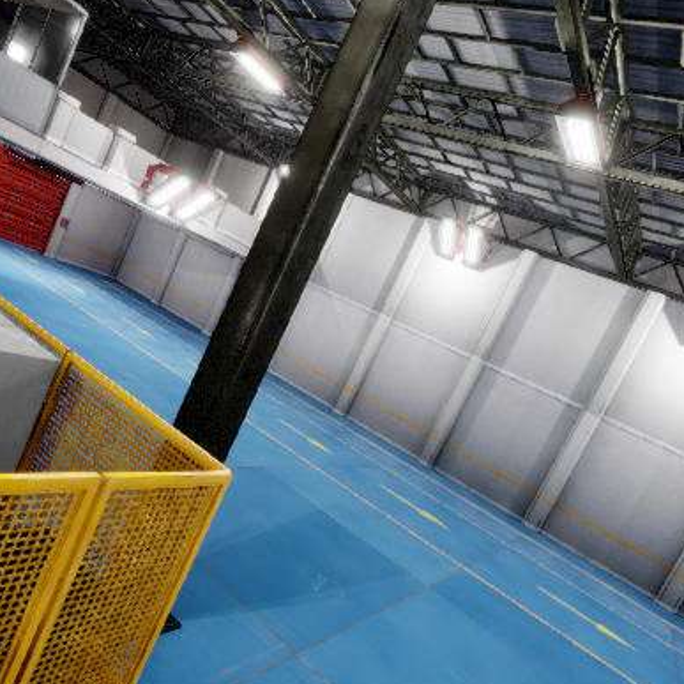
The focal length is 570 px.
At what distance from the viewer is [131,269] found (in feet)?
96.6

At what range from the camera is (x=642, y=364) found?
56.2ft

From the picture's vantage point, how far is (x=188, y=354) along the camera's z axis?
758 inches

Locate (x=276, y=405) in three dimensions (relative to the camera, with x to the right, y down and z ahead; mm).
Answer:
(-2092, 2086, 17782)

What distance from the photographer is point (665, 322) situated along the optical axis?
1708 cm

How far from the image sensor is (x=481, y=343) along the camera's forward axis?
63.5 ft

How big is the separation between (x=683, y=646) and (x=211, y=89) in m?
22.6

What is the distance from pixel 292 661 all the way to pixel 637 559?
46.4 feet

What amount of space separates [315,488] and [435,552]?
2.73 meters

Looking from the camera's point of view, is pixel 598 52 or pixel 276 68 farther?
pixel 276 68

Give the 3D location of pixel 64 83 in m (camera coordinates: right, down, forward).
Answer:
(-11.93, -10.94, 24.82)

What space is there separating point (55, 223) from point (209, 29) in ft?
46.1

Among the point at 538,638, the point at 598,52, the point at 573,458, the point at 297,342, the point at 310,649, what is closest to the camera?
the point at 310,649

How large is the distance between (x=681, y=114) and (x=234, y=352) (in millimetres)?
9643

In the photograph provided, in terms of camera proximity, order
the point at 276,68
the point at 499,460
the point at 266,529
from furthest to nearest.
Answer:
the point at 499,460 → the point at 276,68 → the point at 266,529

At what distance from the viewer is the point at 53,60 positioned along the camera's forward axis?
24.2 metres

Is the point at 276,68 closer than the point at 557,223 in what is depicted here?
Yes

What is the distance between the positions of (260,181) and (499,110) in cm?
1476

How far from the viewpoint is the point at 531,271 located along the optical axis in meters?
19.2

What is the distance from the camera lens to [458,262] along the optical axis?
2058 cm

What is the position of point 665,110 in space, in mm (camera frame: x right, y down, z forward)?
(5734, -4056, 10623)

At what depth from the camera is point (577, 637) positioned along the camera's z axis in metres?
10.2

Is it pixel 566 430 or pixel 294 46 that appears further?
pixel 566 430
